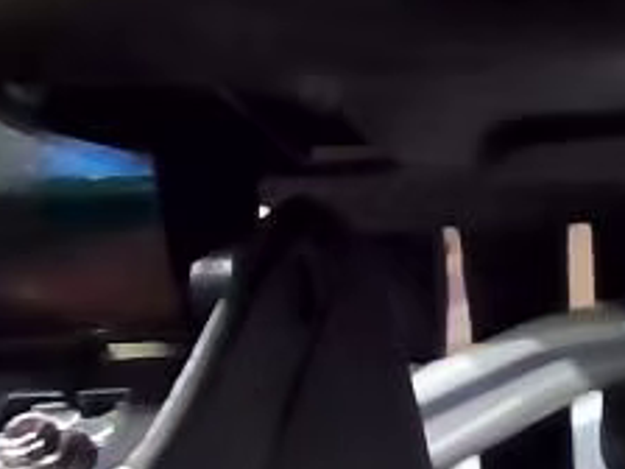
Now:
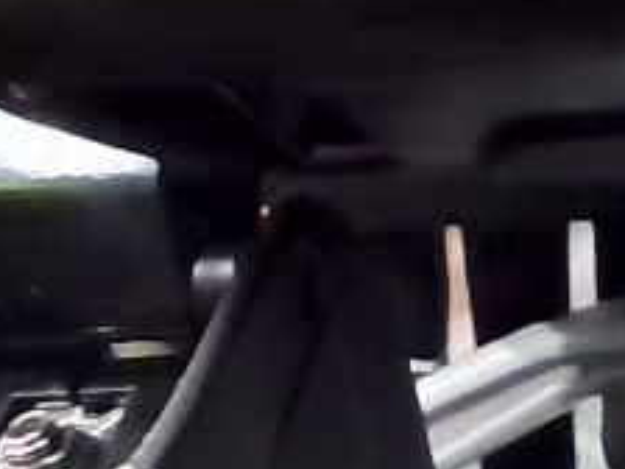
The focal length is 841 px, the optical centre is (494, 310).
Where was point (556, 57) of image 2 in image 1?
on the gripper
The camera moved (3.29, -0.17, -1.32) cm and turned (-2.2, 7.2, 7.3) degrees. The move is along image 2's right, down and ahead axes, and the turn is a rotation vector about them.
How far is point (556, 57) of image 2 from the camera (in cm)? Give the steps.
Same point in image 1: it moves with the camera, so can't triangulate
Depth by eye ~ 5.0 cm
